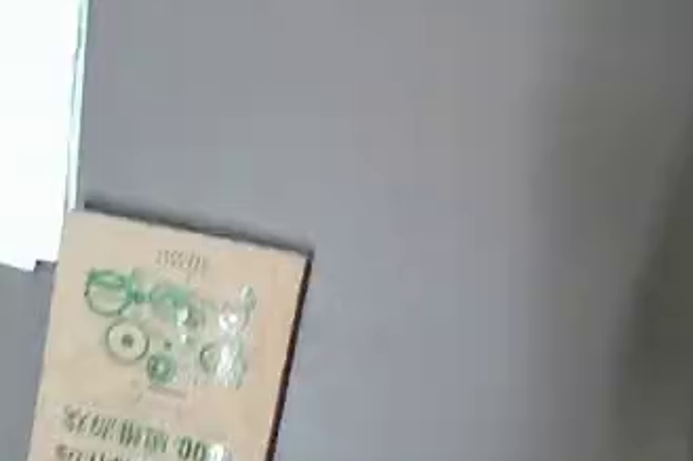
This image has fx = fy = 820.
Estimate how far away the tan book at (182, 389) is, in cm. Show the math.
Physical span ≈ 17.1 cm
Edges: (43, 363), (277, 408)
Apparent span = √((277 − 43)² + (408 − 363)²) = 238 px
Depth = focal length × physical span / apparent span = 820 × 17.1 / 238 = 58.9 cm
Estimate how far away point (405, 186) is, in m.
0.575
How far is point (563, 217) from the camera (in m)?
0.576
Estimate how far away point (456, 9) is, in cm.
55.8
